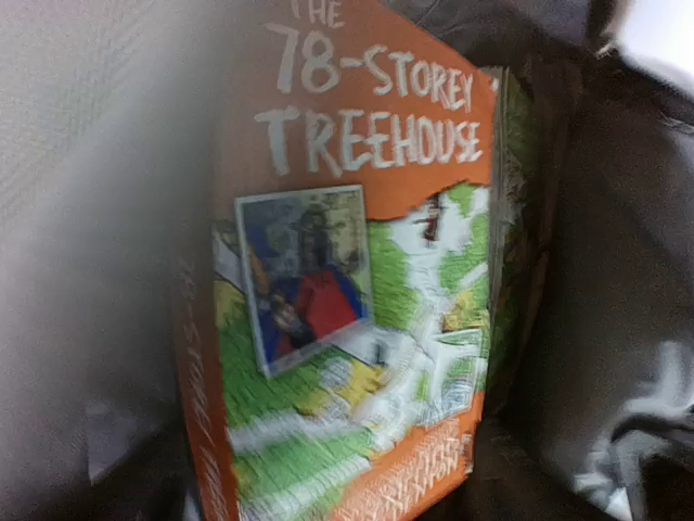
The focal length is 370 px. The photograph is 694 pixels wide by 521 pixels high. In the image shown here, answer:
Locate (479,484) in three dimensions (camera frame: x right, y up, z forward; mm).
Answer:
(41, -66, 87)

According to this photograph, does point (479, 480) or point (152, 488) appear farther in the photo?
point (479, 480)

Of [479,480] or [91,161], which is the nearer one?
[91,161]

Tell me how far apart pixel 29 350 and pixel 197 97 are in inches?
2.75

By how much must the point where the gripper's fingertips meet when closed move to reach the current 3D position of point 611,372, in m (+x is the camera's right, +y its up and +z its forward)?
(0.108, 0.004, 0.020)

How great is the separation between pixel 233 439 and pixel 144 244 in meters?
0.047

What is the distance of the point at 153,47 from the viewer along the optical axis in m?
0.068

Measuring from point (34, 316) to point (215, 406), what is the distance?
0.152 ft

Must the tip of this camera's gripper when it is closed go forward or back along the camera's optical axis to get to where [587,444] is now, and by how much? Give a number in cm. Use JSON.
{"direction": "forward", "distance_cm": 2.6}

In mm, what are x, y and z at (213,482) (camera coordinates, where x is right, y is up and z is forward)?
(-29, -54, 72)

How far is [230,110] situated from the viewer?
0.234 ft

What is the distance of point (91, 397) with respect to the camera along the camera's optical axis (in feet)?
0.240

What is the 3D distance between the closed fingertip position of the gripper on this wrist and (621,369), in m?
0.112

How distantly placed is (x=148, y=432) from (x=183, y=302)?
42 millimetres

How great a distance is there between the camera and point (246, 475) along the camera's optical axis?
74mm

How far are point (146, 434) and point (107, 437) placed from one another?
0.011 metres

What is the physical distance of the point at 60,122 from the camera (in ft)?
0.198

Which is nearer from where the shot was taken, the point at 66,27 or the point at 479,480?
the point at 66,27

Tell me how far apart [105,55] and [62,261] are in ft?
0.153

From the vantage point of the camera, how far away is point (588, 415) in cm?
12.1

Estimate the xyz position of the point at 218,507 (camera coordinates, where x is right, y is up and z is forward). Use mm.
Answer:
(-29, -63, 73)

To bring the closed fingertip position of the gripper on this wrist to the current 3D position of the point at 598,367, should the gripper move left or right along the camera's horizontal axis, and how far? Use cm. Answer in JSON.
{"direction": "right", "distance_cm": 10.5}

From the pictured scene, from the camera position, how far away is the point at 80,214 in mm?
67

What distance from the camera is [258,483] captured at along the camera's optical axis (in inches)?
2.97

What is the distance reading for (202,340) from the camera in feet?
0.231
